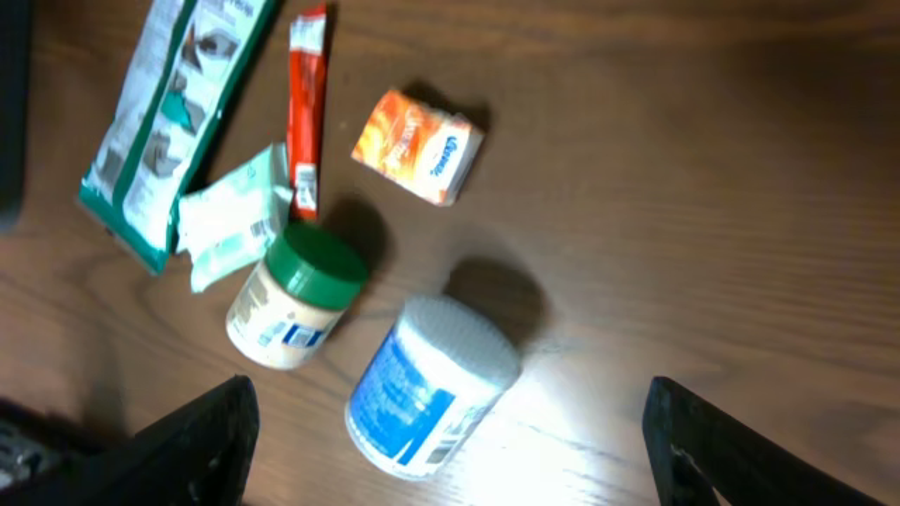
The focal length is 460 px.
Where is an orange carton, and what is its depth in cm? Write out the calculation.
Pixel: (416, 145)
Edges: (369, 121), (467, 170)
Span in pixels = sqrt((467 - 369)^2 + (170 - 121)^2) = 110 px
True span ≈ 7.2 cm
Depth = focal length * true span / span in pixels = 460 * 7.2 / 110 = 30.1 cm
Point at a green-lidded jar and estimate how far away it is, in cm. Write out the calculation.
Pixel: (304, 283)
Edges: (251, 357), (337, 239)
Span in pixels = sqrt((337 - 251)^2 + (357 - 239)^2) = 146 px
True span ≈ 9.7 cm
Depth = focal length * true span / span in pixels = 460 * 9.7 / 146 = 30.6 cm
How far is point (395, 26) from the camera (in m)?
0.319
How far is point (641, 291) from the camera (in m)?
0.270
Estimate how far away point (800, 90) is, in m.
0.237
